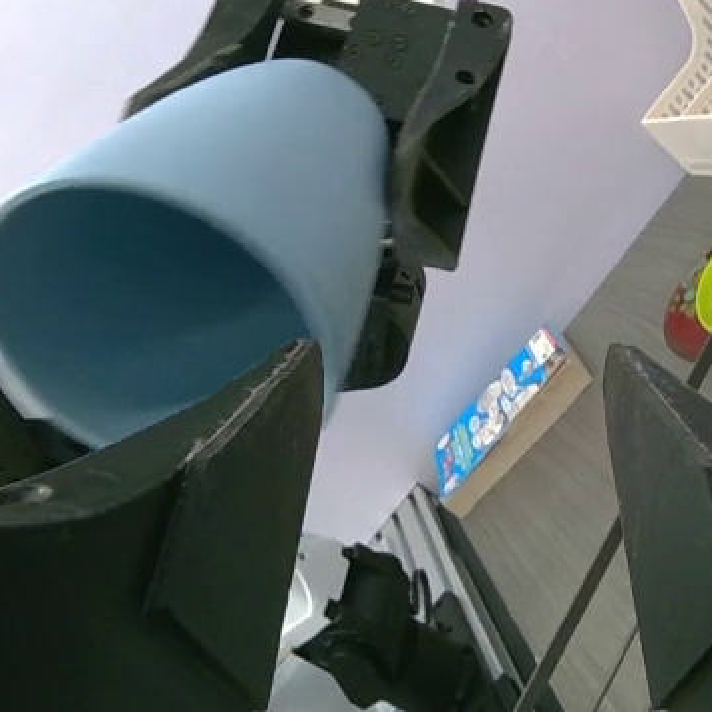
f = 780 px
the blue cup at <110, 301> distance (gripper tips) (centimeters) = 9.7
